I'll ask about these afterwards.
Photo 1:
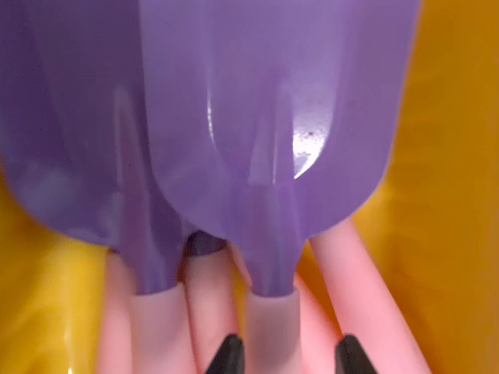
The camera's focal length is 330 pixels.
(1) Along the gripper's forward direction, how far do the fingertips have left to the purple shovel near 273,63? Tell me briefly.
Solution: 2.9 centimetres.
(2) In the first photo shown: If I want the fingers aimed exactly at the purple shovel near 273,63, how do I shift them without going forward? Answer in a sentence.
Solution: That's 0.3 centimetres left and 6.4 centimetres up.
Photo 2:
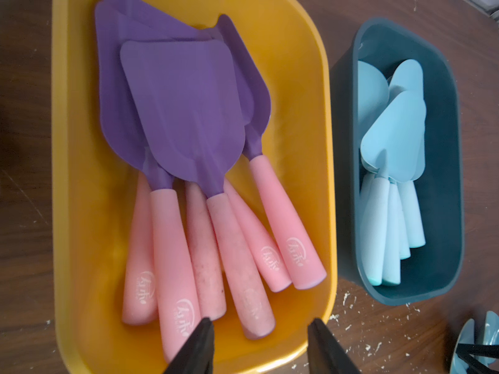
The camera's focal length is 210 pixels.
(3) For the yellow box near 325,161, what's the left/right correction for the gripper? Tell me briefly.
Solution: Looks like 5.3 centimetres right.
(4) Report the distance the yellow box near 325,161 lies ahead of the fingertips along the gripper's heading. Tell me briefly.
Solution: Around 9.7 centimetres forward.
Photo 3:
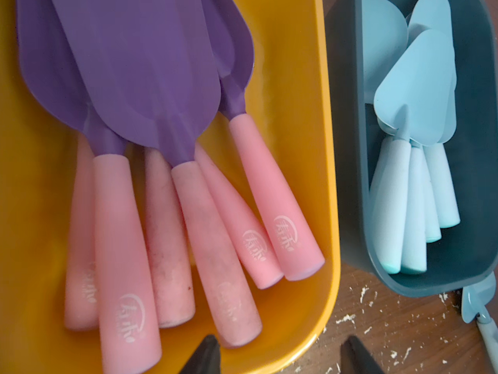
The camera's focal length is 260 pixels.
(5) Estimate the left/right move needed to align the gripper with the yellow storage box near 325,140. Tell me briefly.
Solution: 2.9 centimetres right.
